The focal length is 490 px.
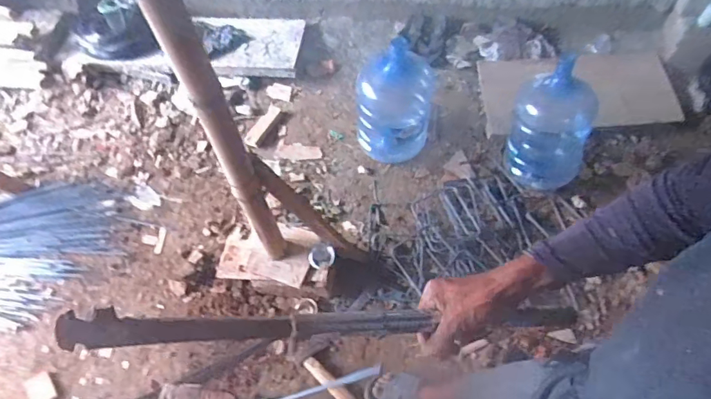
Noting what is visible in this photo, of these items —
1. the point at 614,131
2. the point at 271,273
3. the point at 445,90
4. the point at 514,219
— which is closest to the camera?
the point at 271,273

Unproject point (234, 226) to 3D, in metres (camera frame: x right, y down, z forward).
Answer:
(-0.460, 0.104, 1.854)

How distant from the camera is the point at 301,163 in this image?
202.2cm

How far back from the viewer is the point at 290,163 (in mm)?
2014

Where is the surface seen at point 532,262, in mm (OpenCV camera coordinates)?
(190, 68, 525)

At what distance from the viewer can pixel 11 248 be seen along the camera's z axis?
1.846 metres

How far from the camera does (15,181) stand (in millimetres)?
1974

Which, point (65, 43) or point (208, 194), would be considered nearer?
point (208, 194)

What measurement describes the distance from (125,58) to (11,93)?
588 millimetres

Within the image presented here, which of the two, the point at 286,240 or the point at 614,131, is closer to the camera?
the point at 286,240

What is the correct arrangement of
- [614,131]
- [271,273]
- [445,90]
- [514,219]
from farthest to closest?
1. [445,90]
2. [614,131]
3. [514,219]
4. [271,273]

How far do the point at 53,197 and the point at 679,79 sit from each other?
275.1 cm

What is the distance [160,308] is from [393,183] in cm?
99.1

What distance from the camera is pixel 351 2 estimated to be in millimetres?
2374

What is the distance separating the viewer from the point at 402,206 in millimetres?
1883

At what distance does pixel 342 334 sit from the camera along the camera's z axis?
1.657 m

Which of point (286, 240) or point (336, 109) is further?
point (336, 109)

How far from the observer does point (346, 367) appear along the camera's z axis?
1612mm

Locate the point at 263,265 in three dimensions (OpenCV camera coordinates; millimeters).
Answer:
(-304, 217, 1600)

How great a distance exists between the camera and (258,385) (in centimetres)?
157.3

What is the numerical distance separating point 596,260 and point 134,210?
1.826m

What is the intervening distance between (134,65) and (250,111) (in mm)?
676

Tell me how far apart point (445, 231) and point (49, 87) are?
2031 millimetres
